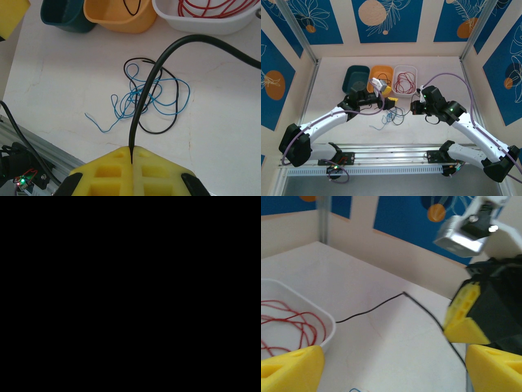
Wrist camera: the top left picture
<question>Looking at this photo, is the spot at x=122, y=53 or the spot at x=209, y=50 farther from where the picture was taken?</question>
<answer>The spot at x=122, y=53 sits farther back.</answer>
<question>Looking at this photo, is the spot at x=84, y=56 or the spot at x=160, y=89 farther from where the picture was taken?</question>
<answer>The spot at x=84, y=56 sits farther back.</answer>
<question>Looking at this photo, is the spot at x=64, y=110 or the spot at x=8, y=186 farther from where the picture was taken?</question>
<answer>The spot at x=8, y=186 sits farther back.</answer>
<question>So how far is the spot at x=209, y=50 from the spot at x=64, y=110 in m?</question>
<answer>It's about 0.368 m.</answer>
<question>Tell me how far it is between the spot at x=8, y=186 and the spot at x=160, y=89. Measure in m.</question>
<answer>Around 0.572 m.</answer>
<question>How far is it from the spot at x=98, y=89 over to the spot at x=84, y=56 in m?</question>
<answer>Just about 0.106 m.</answer>
